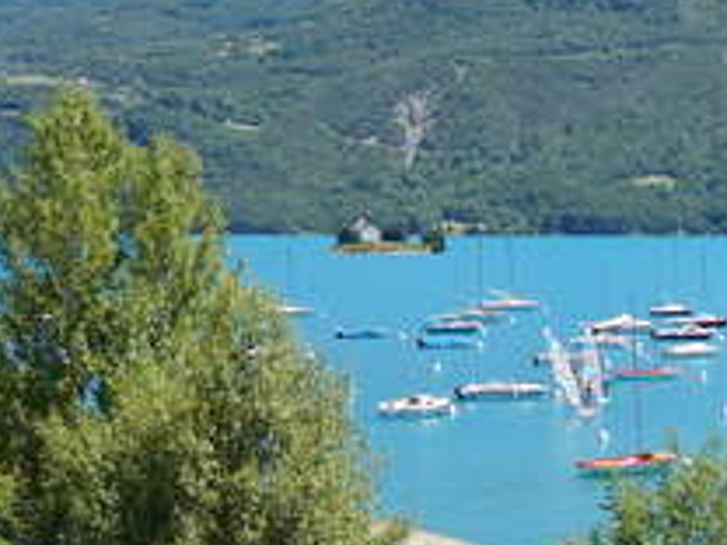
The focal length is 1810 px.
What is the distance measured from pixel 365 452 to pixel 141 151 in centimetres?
623

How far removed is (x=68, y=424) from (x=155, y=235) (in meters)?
3.36

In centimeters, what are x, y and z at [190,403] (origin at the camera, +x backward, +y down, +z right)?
(-2346, 170, -225)

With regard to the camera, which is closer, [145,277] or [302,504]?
[302,504]

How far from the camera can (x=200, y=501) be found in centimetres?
2316

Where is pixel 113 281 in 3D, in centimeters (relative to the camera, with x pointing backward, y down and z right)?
(-2774, 14, -385)

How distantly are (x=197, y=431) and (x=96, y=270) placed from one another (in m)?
4.76

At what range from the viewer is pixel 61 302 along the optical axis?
2727cm

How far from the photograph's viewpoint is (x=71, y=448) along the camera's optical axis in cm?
2413

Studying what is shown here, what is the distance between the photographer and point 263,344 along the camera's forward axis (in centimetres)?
2541

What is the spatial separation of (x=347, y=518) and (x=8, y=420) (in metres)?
5.81

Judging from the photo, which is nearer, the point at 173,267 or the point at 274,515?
the point at 274,515

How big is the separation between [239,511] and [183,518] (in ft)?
2.39

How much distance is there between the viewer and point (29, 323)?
27231mm

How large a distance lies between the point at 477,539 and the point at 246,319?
97.6 feet

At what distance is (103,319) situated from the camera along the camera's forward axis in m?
27.2

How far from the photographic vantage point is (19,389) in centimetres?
2671

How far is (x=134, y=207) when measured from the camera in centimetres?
2813

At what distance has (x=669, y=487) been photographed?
27691 mm

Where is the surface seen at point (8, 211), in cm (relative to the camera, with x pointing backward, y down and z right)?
(-2760, -94, -544)
